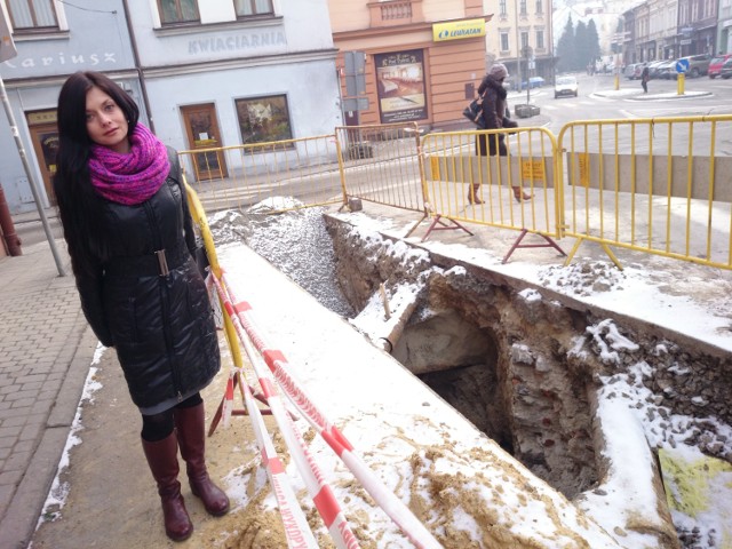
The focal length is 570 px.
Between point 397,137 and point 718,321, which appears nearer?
point 718,321

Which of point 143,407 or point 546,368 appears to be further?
point 546,368

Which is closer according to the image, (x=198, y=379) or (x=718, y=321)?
(x=198, y=379)

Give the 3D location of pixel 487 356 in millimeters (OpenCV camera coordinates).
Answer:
(1210, 812, 5676)

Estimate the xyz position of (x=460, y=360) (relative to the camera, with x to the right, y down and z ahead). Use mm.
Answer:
(955, 874, 5785)

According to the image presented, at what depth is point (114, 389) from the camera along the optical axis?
421cm

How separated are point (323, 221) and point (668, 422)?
672 cm

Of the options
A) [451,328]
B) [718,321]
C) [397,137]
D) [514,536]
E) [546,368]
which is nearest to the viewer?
[514,536]

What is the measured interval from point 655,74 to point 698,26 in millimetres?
17366

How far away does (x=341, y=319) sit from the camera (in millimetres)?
4949

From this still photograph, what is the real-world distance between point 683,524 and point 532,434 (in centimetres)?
154

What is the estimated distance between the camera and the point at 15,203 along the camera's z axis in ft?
52.6

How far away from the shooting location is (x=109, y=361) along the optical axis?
4734 millimetres

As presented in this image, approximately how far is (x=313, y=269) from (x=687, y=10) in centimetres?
6547

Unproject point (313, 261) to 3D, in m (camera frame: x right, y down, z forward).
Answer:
(-0.80, -0.20, 8.80)

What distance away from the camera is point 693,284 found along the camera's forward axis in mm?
4285

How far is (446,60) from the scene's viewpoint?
2341cm

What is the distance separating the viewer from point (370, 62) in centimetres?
2302

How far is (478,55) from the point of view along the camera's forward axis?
2348cm

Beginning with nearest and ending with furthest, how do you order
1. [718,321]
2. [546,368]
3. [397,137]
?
[718,321] → [546,368] → [397,137]

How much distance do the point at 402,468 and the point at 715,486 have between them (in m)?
1.81

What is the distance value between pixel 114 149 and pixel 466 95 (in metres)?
23.2

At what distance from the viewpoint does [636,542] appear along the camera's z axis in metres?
2.71
